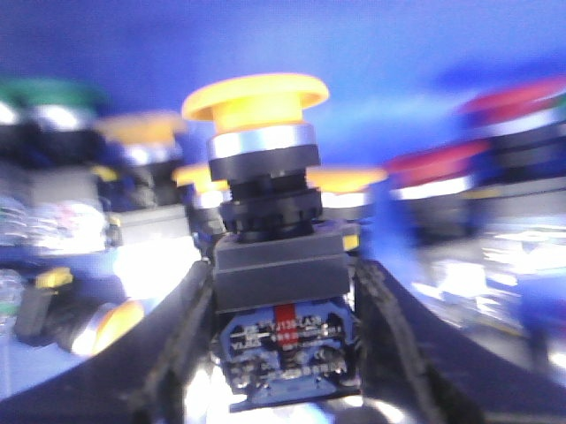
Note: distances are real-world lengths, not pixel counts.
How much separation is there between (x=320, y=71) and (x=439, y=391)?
0.672 feet

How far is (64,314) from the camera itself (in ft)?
0.746

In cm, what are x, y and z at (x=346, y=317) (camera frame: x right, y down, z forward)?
(1.5, 3.0, 10.4)

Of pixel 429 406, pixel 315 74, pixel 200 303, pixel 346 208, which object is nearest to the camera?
pixel 429 406

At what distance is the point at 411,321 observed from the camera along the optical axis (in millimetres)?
81

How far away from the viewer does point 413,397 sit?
7.2 cm

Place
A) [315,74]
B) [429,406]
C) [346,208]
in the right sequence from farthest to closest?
1. [315,74]
2. [346,208]
3. [429,406]

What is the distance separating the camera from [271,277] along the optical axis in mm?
100

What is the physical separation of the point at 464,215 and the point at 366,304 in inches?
5.36

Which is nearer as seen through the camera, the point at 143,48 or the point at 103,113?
the point at 143,48

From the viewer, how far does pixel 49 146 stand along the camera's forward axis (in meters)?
0.226

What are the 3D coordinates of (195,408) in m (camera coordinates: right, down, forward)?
(-0.018, 0.043, 0.087)

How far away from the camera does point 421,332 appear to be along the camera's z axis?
7.7 cm

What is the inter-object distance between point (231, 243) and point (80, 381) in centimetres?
5.2

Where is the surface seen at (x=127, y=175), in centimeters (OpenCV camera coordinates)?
(-8.0, -0.9, 22.5)

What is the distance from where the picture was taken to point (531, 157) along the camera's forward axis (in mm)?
210

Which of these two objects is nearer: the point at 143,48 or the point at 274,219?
the point at 274,219

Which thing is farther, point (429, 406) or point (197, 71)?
point (197, 71)

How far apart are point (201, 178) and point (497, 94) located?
153mm

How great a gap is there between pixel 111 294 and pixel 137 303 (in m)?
0.016

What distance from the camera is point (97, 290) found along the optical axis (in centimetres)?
24.4

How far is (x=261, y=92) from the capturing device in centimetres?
9.9
